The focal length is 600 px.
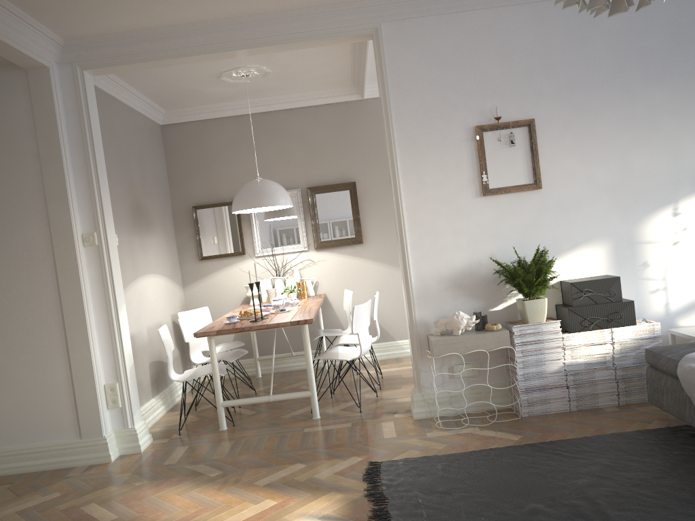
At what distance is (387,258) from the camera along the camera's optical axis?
20.3ft

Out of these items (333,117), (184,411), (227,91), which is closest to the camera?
(184,411)

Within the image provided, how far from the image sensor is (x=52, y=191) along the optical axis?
392 centimetres

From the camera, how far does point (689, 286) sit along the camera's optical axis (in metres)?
4.06

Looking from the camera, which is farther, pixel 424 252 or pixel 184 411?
pixel 184 411

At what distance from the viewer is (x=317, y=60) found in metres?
5.01

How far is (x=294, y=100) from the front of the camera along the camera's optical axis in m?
6.08

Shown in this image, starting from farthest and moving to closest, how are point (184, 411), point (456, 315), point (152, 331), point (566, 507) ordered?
point (152, 331)
point (184, 411)
point (456, 315)
point (566, 507)

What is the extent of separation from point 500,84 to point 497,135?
335 mm

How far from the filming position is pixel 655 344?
3.82 meters

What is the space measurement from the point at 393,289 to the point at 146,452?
2.99m

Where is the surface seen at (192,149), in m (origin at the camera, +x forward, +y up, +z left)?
(6.16, 1.23, 1.59)

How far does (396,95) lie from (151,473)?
113 inches

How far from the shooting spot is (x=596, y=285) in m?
3.86

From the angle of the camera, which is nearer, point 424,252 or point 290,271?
point 424,252

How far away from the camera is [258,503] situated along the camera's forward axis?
3.04 meters

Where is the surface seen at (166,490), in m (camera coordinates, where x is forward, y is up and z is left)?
(3.37, -1.23, 1.01)

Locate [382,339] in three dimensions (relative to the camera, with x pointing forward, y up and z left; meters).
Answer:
(6.24, -0.72, -0.36)

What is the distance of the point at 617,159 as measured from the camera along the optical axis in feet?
13.2

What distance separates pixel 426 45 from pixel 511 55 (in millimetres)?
567

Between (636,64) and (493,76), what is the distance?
96 cm

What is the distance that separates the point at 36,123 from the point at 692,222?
4.38m

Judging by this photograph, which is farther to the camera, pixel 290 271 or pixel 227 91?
pixel 290 271
